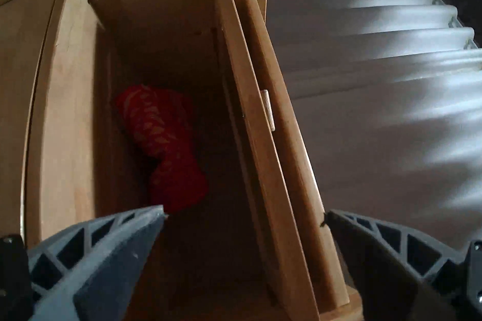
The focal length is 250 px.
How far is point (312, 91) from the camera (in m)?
1.288
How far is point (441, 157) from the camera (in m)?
1.195
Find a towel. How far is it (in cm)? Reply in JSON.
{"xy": [163, 144], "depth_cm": 29.3}
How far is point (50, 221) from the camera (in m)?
0.153
